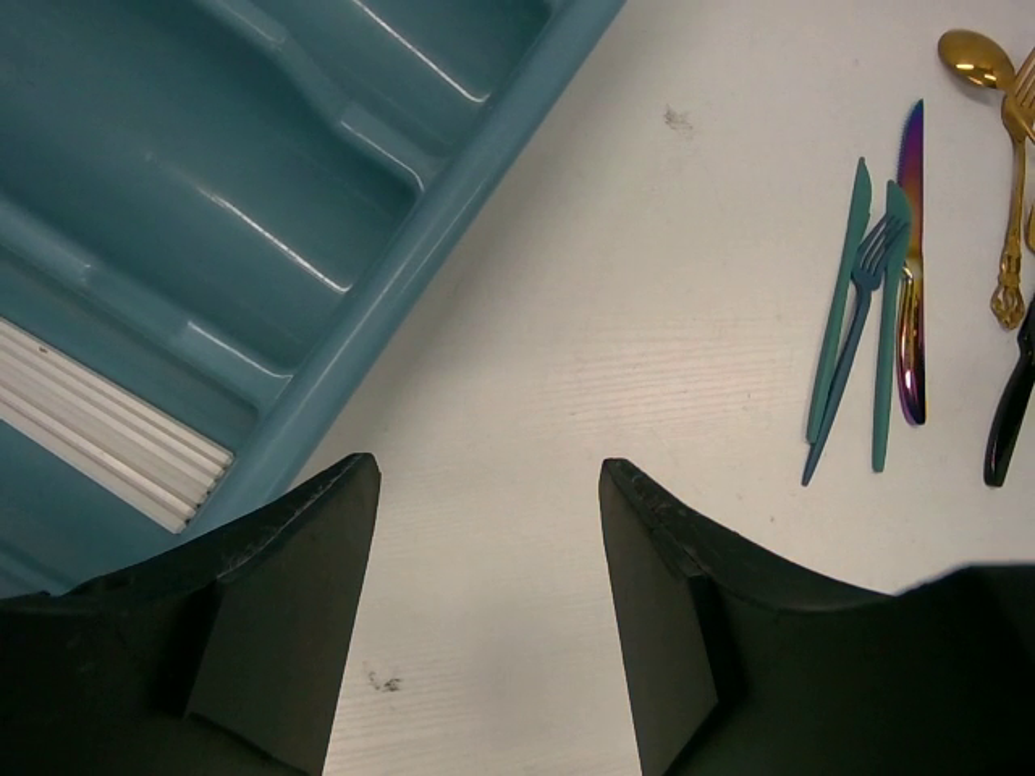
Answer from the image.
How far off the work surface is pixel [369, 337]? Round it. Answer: 9 cm
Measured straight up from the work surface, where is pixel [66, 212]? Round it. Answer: 2 cm
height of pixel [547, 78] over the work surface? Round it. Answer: 9 cm
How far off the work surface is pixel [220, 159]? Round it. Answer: 2 cm
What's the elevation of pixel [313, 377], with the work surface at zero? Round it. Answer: 9 cm
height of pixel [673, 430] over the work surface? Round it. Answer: 0 cm
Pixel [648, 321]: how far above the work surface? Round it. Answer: 0 cm
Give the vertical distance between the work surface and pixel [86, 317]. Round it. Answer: 2 cm
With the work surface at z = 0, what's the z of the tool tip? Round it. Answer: 19 cm
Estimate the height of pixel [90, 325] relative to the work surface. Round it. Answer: 2 cm
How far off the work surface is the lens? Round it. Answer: 33 cm
